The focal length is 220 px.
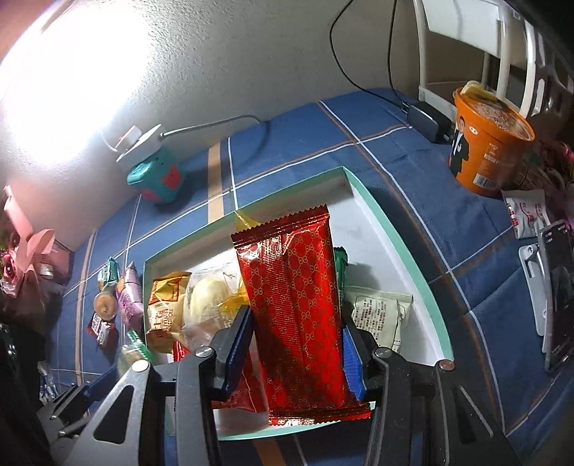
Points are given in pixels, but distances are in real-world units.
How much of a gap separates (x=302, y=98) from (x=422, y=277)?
1.296 feet

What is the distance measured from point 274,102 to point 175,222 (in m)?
0.29

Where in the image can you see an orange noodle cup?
(488, 147)

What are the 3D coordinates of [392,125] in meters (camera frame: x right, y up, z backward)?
(0.166, 0.207, -0.291)

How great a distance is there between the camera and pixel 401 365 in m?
0.07

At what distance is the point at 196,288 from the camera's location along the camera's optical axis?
20.3cm

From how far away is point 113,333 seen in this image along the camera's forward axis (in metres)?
0.25

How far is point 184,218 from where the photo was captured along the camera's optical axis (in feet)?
1.04

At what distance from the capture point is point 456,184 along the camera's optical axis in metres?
0.22

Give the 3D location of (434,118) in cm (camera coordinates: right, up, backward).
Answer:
(21.3, 19.8, -23.1)

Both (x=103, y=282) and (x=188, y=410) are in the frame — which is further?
(x=103, y=282)

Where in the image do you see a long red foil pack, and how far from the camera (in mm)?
[297,308], 107 mm

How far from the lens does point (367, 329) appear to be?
0.17m

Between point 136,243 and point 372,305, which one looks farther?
point 136,243

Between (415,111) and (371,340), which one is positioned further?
(415,111)

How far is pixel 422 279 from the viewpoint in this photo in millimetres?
161

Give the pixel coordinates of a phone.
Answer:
(559, 290)

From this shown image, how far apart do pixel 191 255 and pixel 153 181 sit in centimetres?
15.4

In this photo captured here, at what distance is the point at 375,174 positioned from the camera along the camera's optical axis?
0.843ft

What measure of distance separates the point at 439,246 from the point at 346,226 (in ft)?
0.35

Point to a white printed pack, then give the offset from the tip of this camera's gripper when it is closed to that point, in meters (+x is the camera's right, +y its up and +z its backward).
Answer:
[380, 315], offset (0.073, -0.016, -0.039)
